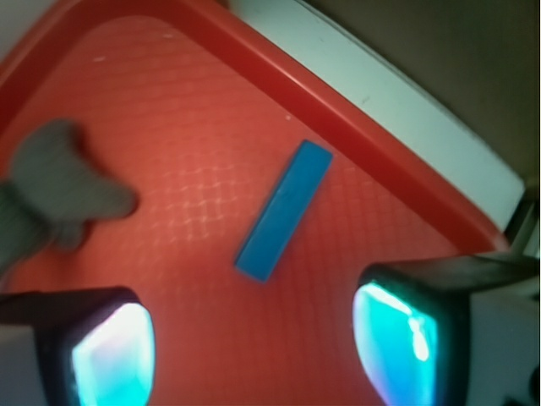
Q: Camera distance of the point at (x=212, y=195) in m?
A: Approx. 0.142 meters.
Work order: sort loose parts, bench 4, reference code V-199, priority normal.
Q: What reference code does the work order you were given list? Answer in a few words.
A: V-199
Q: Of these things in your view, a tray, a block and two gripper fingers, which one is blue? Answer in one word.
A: Block
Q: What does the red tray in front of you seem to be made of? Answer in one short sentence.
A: It seems to be made of plastic.
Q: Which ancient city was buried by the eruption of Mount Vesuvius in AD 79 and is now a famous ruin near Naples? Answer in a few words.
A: Pompeii
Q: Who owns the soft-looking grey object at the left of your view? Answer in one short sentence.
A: I can't tell from the photo who owns it.
